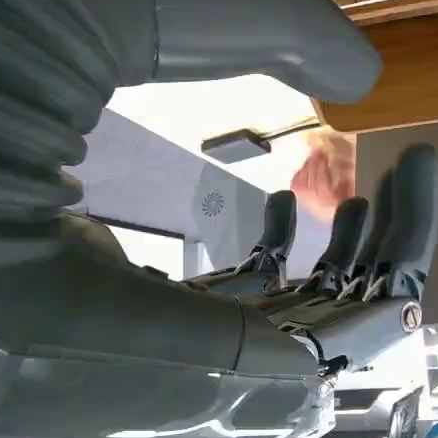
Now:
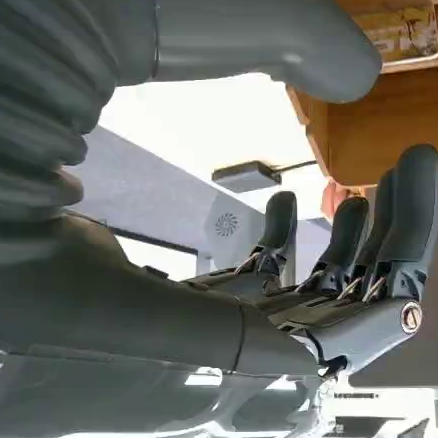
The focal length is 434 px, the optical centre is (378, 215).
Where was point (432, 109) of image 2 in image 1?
[421, 54]
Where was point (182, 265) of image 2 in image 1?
[170, 249]
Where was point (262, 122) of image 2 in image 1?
[250, 87]
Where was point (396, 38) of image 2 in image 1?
out of view
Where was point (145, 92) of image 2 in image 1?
hidden
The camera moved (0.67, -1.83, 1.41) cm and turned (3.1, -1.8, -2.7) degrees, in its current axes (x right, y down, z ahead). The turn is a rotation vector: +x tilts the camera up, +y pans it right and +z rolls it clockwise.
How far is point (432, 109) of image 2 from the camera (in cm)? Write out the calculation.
Same point in image 1: (421, 54)
Lens distortion: small
With the camera's turn undone = (421, 54) rotated by (-3.1, 1.8, 2.7) degrees = (441, 82)
Disparity in y = 82 - 109 = -27 px
Pixels from centre = 82 - 215 = -133 px
Depth = (focal length * move down - pixels from centre * move ahead) / disparity = (434 * (-1.83) - (-133) * 1.41) / (-27) = (-794.22 - (-187.53)) / (-27) = -606.69 / (-27) = 22.5 cm
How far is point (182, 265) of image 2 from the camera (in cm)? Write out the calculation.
Same point in image 1: (170, 249)
Lens distortion: small
With the camera's turn undone = (170, 249) rotated by (-3.1, 1.8, 2.7) degrees = (184, 263)
Disparity in x = 184 - 182 = 2 px, too small to triangulate
Depth ≈ 372.6 cm
